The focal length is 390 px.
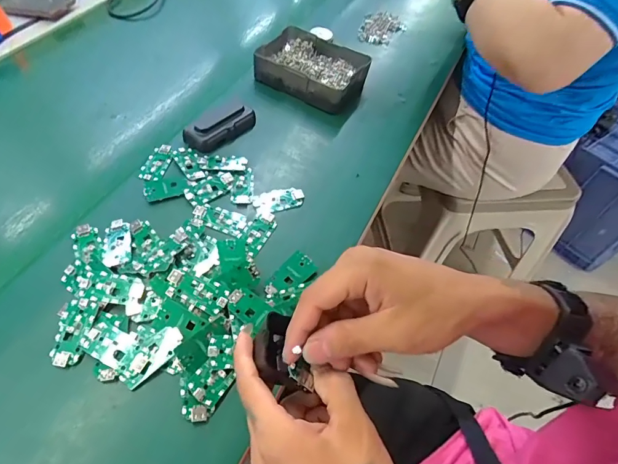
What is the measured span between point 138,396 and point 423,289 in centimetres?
26.7

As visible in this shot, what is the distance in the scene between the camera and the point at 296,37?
66.6 cm

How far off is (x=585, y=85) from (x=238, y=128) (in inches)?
21.56

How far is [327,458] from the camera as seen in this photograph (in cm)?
21.7

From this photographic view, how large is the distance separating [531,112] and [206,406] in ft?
2.272

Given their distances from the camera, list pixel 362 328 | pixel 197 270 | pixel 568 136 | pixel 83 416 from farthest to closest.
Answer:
1. pixel 568 136
2. pixel 197 270
3. pixel 83 416
4. pixel 362 328

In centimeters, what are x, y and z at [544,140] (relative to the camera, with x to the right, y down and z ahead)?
(41.3, -16.2, 73.8)

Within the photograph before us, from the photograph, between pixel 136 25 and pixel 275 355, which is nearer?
pixel 275 355

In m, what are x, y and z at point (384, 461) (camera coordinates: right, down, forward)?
(0.041, 0.130, 0.226)

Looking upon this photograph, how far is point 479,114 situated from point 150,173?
0.609 metres

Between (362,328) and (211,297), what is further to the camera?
(211,297)

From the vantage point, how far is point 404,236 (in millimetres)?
1391

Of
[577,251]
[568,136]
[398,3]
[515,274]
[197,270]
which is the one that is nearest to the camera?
[197,270]

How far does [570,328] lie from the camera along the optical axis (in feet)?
1.000

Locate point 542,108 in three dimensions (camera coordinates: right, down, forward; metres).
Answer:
(0.385, -0.206, 0.695)

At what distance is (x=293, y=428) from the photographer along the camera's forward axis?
225mm

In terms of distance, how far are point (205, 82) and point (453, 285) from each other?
532 millimetres

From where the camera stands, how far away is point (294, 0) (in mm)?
1415

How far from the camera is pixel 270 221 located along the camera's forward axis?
0.468m

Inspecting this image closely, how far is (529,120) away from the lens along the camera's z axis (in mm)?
713

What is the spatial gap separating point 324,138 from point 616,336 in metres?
0.393

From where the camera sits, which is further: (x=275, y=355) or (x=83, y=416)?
(x=83, y=416)

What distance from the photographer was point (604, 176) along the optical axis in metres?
1.178
